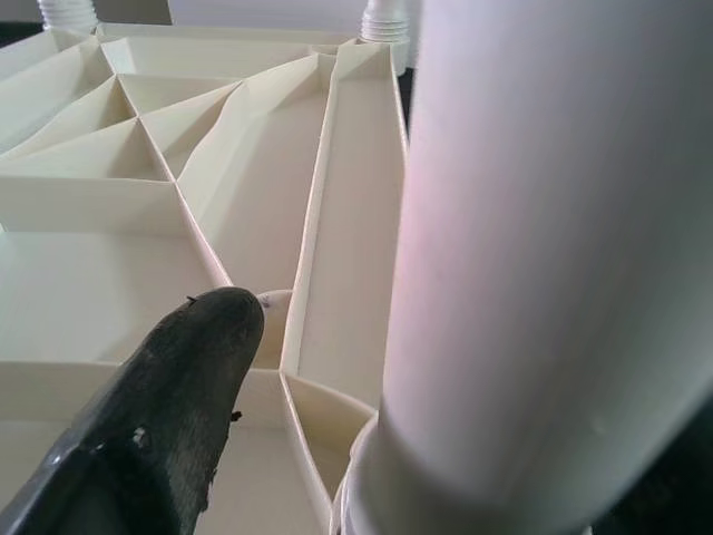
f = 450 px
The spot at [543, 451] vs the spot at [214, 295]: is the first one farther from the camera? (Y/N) N
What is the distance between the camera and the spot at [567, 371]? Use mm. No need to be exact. 53
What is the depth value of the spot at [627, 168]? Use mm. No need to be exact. 42
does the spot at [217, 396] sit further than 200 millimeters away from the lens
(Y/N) N
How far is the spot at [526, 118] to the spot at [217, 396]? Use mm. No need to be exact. 59
